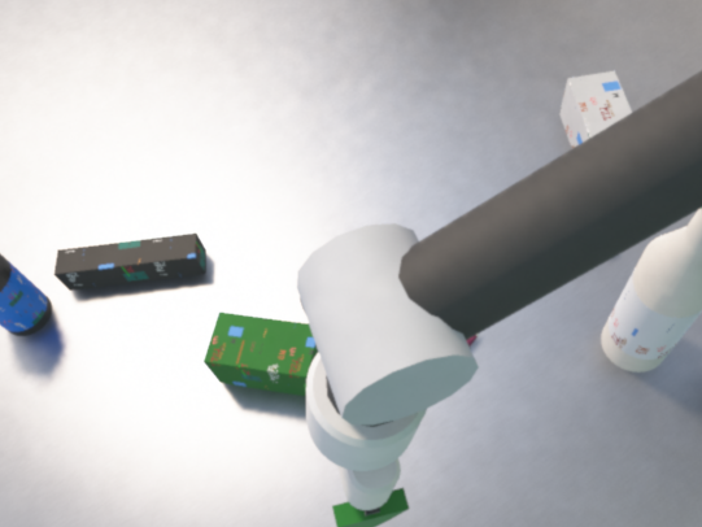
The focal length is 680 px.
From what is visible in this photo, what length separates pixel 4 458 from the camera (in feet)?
2.693

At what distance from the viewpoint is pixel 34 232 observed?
0.988 metres

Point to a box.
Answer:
[131,261]

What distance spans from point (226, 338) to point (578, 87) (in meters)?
0.576

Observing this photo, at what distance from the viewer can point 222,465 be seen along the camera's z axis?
2.584ft

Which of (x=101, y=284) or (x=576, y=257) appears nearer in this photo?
(x=576, y=257)

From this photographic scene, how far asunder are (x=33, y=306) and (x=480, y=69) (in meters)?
0.730

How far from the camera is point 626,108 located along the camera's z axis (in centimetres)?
89.5

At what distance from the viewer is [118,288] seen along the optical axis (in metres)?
0.925

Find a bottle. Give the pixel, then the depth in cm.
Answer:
(671, 287), 62.7 cm

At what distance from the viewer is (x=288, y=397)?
82.0 cm

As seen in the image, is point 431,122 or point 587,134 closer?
point 587,134

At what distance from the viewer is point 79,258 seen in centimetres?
90.0

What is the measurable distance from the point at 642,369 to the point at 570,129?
359mm

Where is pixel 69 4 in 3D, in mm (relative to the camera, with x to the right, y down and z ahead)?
(-507, -466, 1239)

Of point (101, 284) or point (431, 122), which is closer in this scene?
point (101, 284)

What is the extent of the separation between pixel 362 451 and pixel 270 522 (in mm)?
477

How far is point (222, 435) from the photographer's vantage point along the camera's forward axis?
0.806m

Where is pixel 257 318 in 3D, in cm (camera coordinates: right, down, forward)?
(-11.0, 6.5, 79.7)
